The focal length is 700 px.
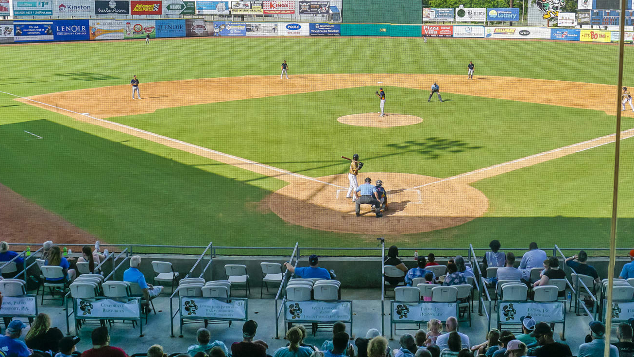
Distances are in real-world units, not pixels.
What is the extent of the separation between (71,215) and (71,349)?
9653 mm

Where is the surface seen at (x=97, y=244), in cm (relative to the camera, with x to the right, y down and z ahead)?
(-320, 95, 1064)

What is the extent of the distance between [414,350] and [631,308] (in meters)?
3.09

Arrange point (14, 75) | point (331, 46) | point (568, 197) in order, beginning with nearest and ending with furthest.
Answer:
point (568, 197), point (14, 75), point (331, 46)

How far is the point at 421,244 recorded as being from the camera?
43.4ft

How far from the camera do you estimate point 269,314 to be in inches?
361

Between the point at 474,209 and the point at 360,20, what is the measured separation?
2951 centimetres

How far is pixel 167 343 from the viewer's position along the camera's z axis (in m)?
8.44

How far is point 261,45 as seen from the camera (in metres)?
49.6

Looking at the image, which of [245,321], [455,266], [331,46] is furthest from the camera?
[331,46]

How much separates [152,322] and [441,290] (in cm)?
368

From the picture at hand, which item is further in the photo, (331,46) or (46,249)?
(331,46)

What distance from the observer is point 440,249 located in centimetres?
1267

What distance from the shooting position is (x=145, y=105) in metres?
28.8

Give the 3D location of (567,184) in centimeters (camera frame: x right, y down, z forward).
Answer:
(619, 16, 1680)

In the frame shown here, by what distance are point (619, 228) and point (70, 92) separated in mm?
25648

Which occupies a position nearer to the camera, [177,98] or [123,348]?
[123,348]

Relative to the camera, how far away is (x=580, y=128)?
918 inches

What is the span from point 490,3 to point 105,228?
1604 cm

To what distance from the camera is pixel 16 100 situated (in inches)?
1192

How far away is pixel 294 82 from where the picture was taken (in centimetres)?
3531

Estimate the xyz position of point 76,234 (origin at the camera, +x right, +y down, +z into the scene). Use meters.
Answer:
(-4.76, 1.08, 14.42)

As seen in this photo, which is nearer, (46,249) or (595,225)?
(46,249)
